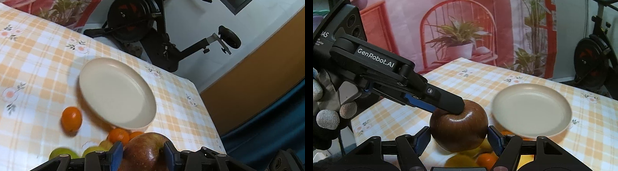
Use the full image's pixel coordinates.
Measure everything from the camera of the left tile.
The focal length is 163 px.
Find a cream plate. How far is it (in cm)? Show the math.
Position in the image: (94, 72)
Edges: (82, 68), (153, 120)
Size in the image = √((153 − 82)² + (120 − 68)²) = 88 px
Real size ≈ 19.0 cm
Distance = focal length × real size ÷ size in the image = 163 × 19.0 ÷ 88 = 35.2 cm
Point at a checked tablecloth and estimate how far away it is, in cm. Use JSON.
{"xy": [15, 68], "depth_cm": 23.3}
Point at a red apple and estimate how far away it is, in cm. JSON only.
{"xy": [146, 160], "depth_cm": 14.2}
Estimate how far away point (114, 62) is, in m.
0.393
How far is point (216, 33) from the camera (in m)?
1.225
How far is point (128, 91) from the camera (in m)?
0.395
